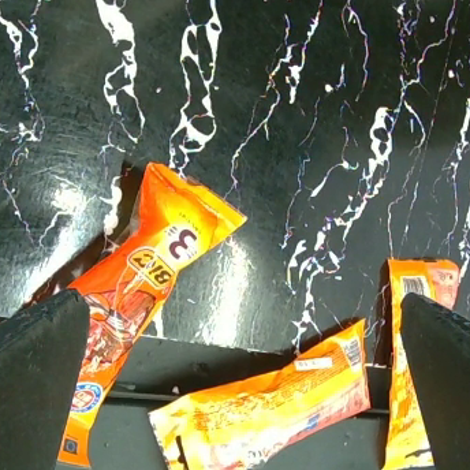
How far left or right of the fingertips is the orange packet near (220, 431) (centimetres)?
Probably 2.1 centimetres to the left.
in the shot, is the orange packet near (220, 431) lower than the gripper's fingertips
Yes.
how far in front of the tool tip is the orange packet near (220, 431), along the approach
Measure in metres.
That'd be 0.046 metres.
